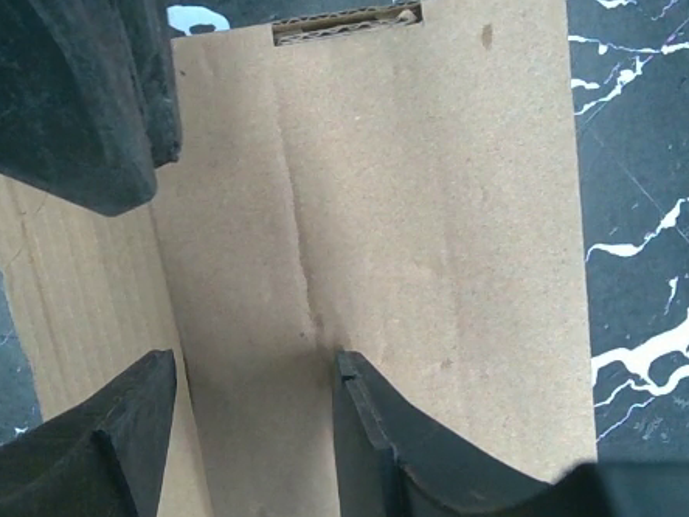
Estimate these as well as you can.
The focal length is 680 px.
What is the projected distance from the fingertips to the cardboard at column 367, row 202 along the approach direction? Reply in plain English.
That'd be 2 cm.

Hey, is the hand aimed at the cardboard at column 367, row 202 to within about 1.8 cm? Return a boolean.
False

